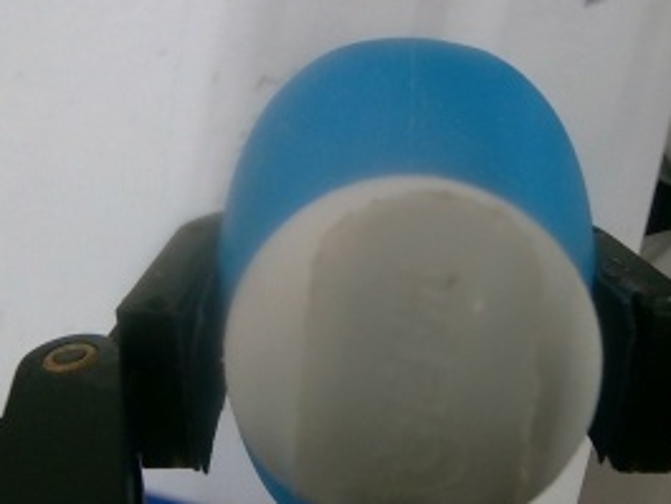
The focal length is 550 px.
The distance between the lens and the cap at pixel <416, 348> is 2.6 inches.
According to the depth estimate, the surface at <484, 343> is 2.6 inches from the camera.
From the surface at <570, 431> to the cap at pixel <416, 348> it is 0.9 inches.
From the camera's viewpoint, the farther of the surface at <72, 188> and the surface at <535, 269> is the surface at <72, 188>.
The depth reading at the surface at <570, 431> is 2.7 inches.
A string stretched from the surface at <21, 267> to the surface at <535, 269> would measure 15.7 inches.
